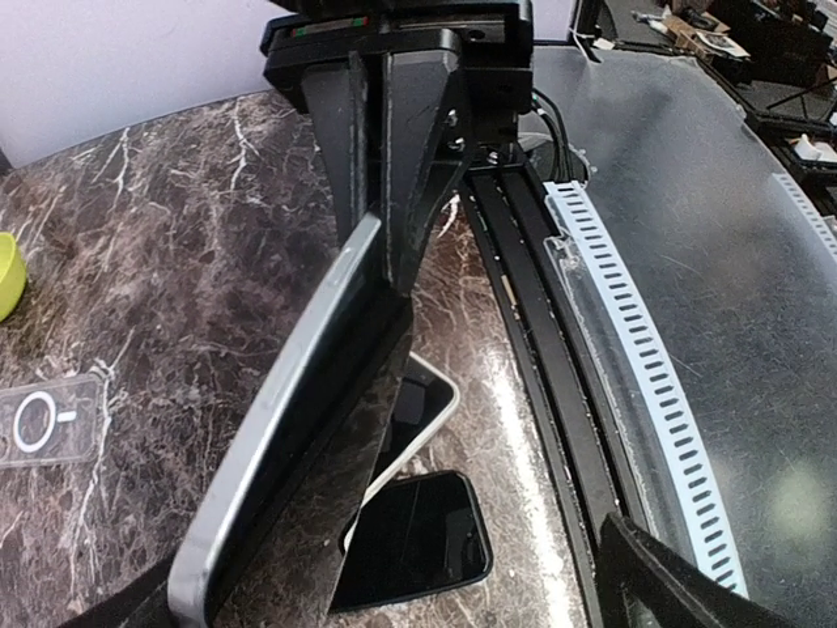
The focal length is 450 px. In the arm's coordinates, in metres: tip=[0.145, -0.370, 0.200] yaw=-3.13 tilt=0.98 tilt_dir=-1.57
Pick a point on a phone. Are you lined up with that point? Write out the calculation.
Phone: pixel (420, 543)
Going straight down, the gripper lands at: (414, 563)
Error right in the image ≈ 0.003 m
Error up in the image ≈ 0.013 m
Image right, in the arm's axes = (cos(yaw), sin(yaw)) = (cos(-3.13), sin(-3.13)) = (-1.000, -0.012)
Image up, in the arm's axes = (-sin(yaw), cos(yaw)) = (0.012, -1.000)
Move = error right × image right + error up × image up = 0.003 × (-1.000, -0.012) + 0.013 × (0.012, -1.000) = (-0.003, -0.013) m
New position = tip + move = (0.145, -0.370) + (-0.003, -0.013) = (0.142, -0.383) m
Distance to move = √((-0.003)² + (-0.013)²) = 0.013 m
Lined up (within 0.02 m)? 0.013 < 0.02, so yes
